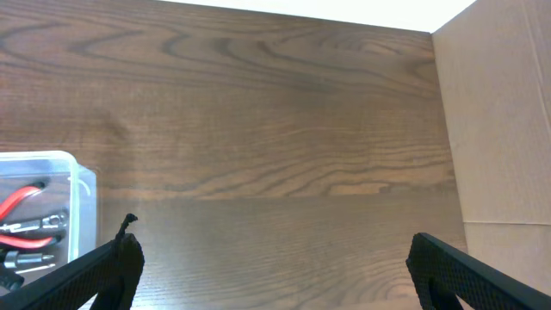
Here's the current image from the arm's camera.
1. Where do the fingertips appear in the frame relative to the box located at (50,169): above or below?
The fingertips appear below the box located at (50,169) in the frame.
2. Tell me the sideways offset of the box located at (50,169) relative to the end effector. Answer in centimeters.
It comes to 30.7 cm left.
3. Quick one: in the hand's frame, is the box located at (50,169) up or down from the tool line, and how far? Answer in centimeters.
The gripper should go 10.6 cm down.
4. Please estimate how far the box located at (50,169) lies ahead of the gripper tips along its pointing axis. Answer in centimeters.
The box located at (50,169) is 26.2 cm ahead.
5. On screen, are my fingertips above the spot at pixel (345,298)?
Yes.
